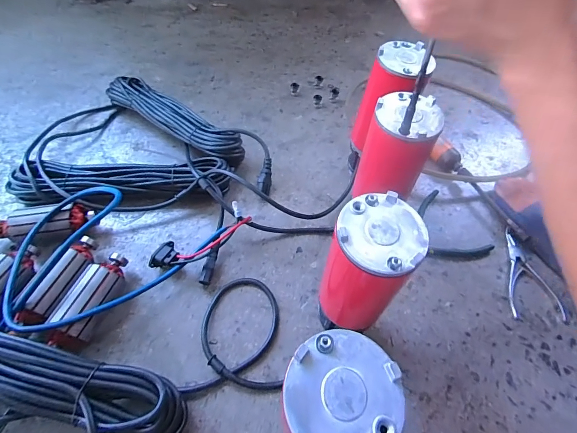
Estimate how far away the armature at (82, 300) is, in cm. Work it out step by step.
Edges: (116, 253), (58, 348)
True span ≈ 14.4 cm
Span in pixels = √((116 - 58)² + (348 - 253)²) = 111 px
Focal length ≈ 350 px
Depth = focal length · true span / span in pixels = 350 · 14.4 / 111 = 45.4 cm
